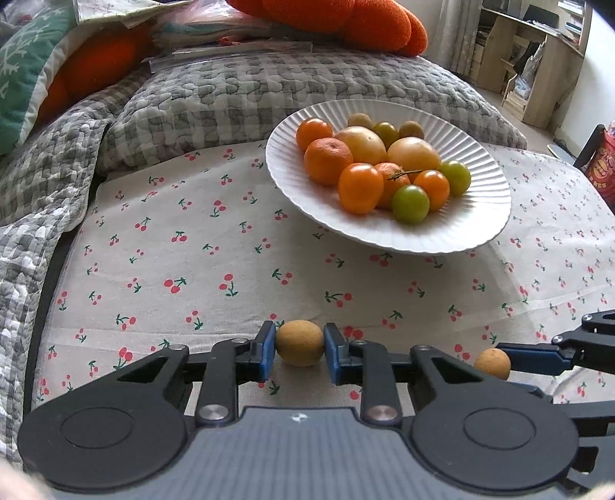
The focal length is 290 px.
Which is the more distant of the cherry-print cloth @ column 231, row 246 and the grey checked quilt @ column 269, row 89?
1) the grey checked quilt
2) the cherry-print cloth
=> 1
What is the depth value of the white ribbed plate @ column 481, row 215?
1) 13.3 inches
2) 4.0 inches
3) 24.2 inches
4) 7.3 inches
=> 4
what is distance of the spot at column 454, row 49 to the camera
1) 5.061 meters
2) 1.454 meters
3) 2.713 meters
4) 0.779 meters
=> 2
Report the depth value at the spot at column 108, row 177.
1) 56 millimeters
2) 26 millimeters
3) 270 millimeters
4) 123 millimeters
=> 3
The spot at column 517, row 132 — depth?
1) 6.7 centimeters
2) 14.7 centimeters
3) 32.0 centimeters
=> 3
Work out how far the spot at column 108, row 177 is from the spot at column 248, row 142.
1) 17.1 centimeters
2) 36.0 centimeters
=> 1
